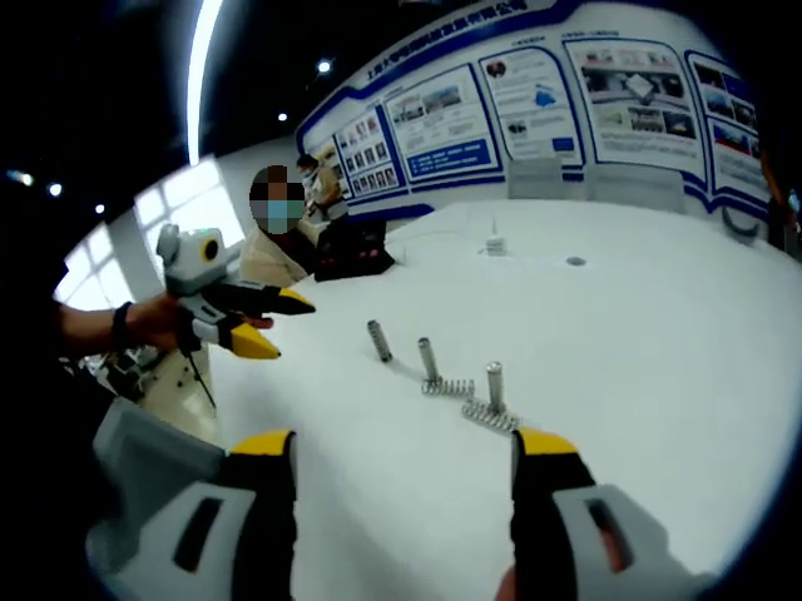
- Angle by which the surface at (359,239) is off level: 54 degrees
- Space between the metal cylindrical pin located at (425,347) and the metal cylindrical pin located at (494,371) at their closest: 2.7 inches
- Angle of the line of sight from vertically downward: 64 degrees
